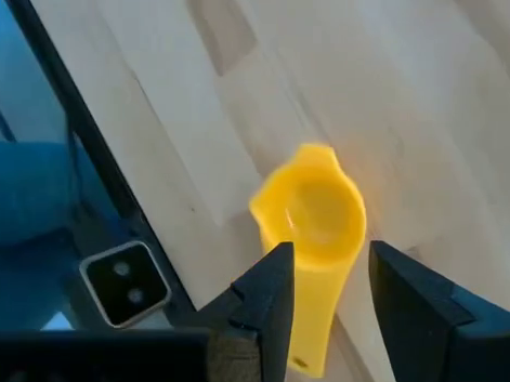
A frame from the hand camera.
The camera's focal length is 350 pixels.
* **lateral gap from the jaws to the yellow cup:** 0.9cm left
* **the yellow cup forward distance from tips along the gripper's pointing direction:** 6.4cm
